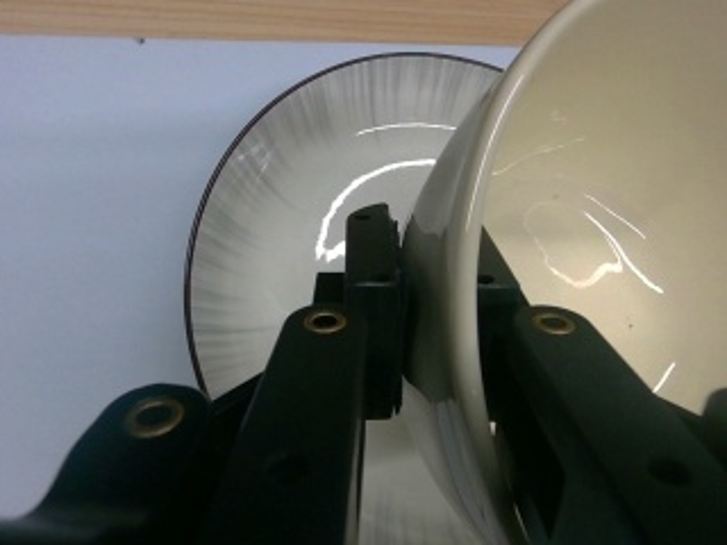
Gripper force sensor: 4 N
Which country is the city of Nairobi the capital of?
Nairobi is the capital of Kenya.

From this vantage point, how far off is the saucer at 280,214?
About 0.176 metres.

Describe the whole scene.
A black gripper is holding the edge of a glossy cream-coloured bowl. Below it is a pale plate with a thin dark rim and streaky grey markings, lying on a light bluish surface. A strip of light wood runs along the top of the view.

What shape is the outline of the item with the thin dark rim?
Its outline is round.

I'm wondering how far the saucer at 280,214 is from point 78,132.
About 0.081 metres.

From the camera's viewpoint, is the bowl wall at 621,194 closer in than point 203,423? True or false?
False.

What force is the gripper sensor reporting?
The gripper force sensor is reporting 4 N.

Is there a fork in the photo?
No, there is no fork in the photo.

